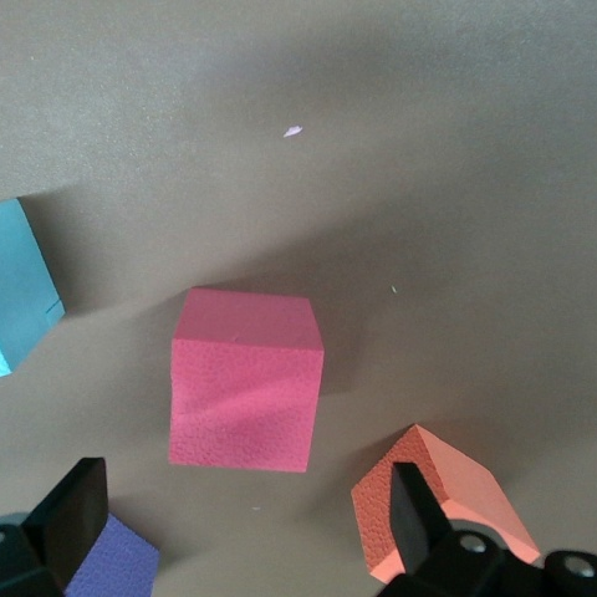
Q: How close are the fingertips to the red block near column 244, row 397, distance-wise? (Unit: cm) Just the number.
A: 4.0
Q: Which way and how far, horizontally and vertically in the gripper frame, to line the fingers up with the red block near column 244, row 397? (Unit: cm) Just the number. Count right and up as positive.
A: (-0.4, 2.2)
